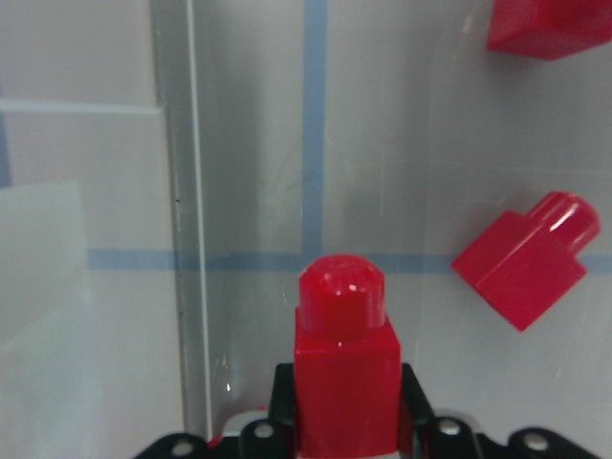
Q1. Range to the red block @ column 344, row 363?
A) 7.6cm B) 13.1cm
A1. B

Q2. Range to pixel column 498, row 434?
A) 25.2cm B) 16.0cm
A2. A

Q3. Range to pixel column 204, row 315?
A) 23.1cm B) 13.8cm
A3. A

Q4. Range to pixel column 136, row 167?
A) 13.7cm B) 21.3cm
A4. B

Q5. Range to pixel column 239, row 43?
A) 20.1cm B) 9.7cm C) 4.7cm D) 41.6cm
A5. A

